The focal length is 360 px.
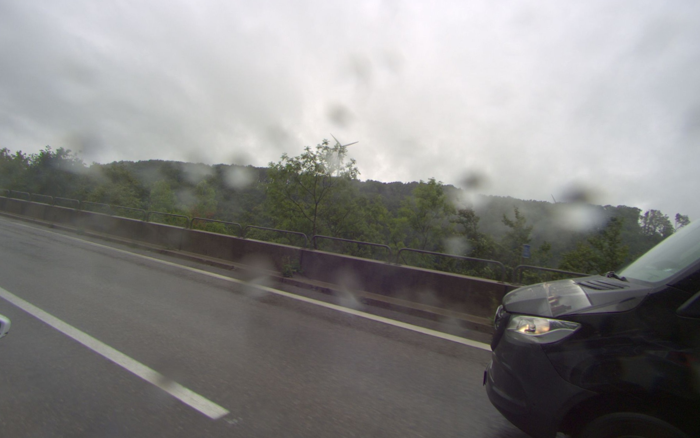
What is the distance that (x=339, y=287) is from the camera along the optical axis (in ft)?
28.3

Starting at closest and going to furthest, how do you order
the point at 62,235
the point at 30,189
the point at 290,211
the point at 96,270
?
the point at 96,270
the point at 62,235
the point at 290,211
the point at 30,189

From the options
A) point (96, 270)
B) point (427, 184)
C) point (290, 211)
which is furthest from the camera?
point (290, 211)

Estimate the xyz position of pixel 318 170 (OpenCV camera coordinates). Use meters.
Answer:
(-1.31, -1.94, 15.31)

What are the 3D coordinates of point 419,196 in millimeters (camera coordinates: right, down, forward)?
(3368, -1064, 17511)

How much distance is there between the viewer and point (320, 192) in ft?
52.1

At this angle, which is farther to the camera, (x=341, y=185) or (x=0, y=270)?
(x=341, y=185)

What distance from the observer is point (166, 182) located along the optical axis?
27.8m

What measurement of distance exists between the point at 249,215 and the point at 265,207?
37.2 feet

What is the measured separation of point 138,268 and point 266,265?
10.0 feet

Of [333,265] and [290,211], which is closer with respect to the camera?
[333,265]

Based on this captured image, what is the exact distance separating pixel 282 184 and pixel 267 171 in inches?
71.5

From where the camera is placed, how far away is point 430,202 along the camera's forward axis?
16212 mm

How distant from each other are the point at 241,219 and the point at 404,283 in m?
20.8

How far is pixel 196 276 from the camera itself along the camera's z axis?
27.6 ft

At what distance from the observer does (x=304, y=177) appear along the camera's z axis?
16.6m

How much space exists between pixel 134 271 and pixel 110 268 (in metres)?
0.54

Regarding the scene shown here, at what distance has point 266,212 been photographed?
16557 millimetres

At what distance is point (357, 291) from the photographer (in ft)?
27.7

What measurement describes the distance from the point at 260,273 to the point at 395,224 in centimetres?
1033

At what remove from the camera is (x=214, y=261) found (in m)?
10.4

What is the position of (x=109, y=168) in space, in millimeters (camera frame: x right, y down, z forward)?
(-20945, -4241, 31834)
